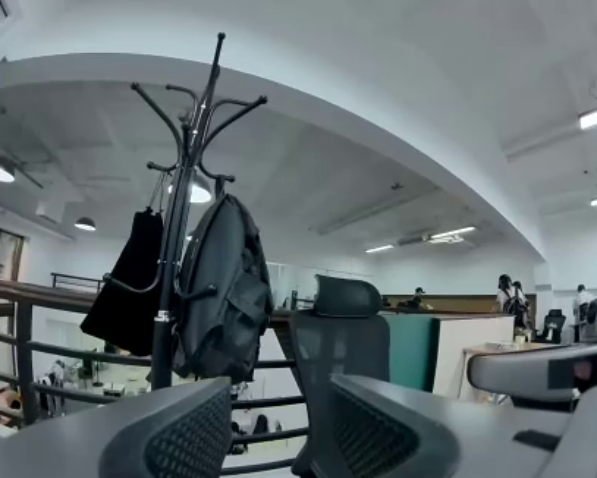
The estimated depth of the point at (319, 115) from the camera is 1.3 m.
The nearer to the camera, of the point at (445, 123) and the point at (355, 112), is the point at (355, 112).
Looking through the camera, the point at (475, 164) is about 2.1 m away.
